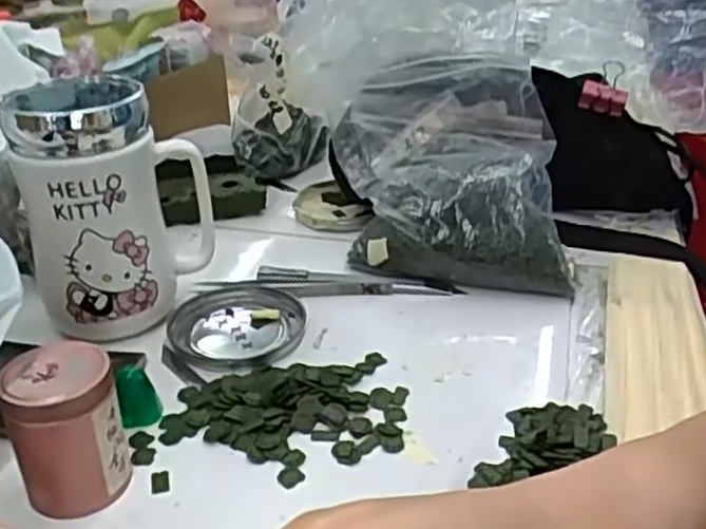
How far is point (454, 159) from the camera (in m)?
0.47
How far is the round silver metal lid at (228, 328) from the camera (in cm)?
47.5
